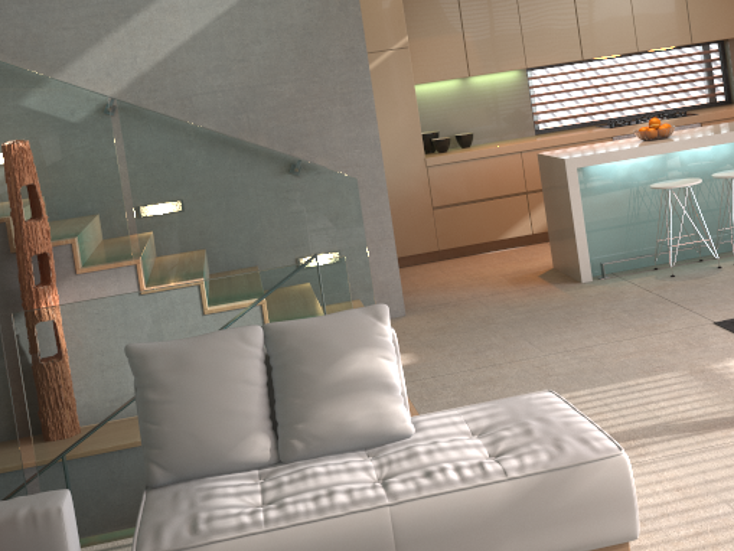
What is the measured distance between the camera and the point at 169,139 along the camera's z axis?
7.30 metres

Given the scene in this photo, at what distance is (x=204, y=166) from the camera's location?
735cm

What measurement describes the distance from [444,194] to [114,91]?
11.2ft

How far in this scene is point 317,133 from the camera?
8.71 m

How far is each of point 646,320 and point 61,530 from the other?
175 inches

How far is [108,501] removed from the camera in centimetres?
540

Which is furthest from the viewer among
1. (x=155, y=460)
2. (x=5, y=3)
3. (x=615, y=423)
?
(x=5, y=3)

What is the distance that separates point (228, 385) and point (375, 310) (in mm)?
591

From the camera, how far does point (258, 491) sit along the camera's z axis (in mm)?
4438

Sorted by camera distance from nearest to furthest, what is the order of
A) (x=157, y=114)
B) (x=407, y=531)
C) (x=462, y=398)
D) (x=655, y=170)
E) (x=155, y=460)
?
(x=407, y=531) < (x=155, y=460) < (x=462, y=398) < (x=157, y=114) < (x=655, y=170)

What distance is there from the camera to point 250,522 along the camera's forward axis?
4112 mm

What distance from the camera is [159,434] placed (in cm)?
463

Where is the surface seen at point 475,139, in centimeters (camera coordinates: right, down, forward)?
(98, -124, 1154)

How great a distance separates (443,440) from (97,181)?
340cm

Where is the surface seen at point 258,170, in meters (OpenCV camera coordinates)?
(-0.62, -0.60, 7.39)

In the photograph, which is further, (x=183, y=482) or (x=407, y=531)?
(x=183, y=482)

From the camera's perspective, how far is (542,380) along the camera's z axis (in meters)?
6.71

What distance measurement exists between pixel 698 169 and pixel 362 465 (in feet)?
18.1

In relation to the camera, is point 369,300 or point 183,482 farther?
point 369,300

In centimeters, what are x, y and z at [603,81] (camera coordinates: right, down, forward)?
(222, -181, 1175)

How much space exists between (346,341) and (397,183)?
6261mm

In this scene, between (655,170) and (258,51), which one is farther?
(655,170)

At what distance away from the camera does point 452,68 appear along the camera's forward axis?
434 inches
